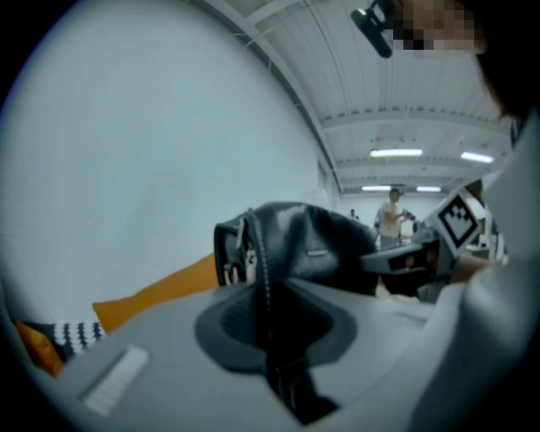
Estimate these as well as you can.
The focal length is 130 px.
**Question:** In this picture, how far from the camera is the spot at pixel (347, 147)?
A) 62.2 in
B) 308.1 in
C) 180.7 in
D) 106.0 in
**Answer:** D

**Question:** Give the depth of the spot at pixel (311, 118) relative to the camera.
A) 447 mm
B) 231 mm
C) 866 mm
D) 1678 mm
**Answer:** D

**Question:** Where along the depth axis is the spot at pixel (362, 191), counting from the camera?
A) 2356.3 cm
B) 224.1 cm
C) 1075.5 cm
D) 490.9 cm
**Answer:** D

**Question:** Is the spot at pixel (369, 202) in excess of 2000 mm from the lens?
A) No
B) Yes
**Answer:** B

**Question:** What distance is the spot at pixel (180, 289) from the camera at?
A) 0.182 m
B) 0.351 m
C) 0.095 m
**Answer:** B

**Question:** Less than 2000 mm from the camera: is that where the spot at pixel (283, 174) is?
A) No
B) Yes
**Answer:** B

